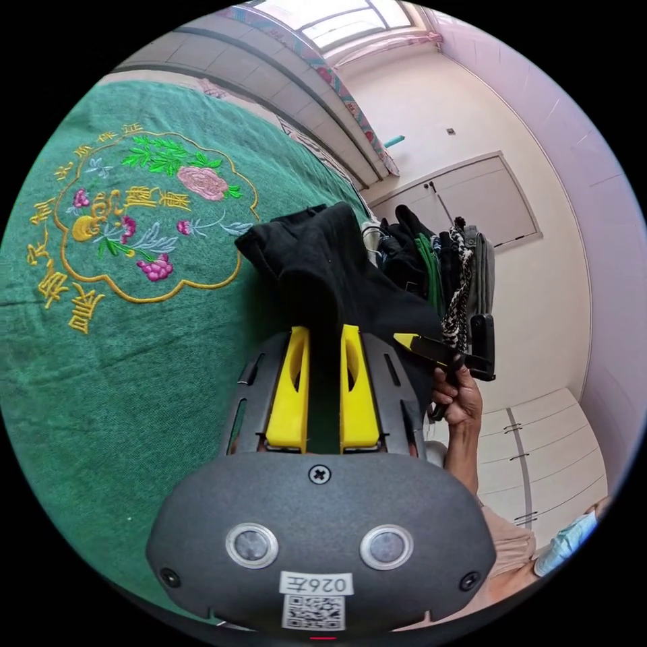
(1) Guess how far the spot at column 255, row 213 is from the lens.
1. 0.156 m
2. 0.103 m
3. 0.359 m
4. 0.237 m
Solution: 4. 0.237 m
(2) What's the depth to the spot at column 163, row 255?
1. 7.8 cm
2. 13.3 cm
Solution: 2. 13.3 cm
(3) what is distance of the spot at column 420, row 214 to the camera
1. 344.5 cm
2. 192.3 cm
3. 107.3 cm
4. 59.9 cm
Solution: 2. 192.3 cm
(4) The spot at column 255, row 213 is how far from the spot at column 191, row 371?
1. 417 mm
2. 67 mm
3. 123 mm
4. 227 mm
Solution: 4. 227 mm
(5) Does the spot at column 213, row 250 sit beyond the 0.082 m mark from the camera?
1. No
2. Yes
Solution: 2. Yes
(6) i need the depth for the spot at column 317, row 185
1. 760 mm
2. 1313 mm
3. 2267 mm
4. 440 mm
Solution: 4. 440 mm
